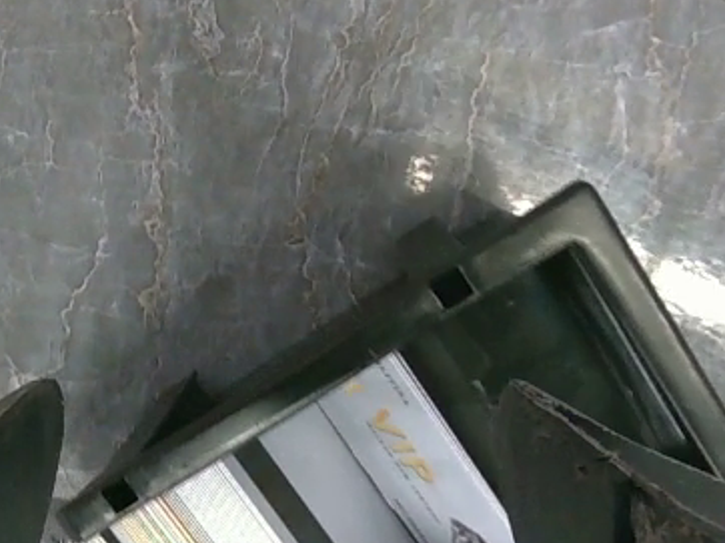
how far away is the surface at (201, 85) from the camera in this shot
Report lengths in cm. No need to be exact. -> 24 centimetres
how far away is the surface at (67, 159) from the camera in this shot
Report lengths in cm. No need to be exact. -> 24 centimetres
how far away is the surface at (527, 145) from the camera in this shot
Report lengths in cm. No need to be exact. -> 24 centimetres
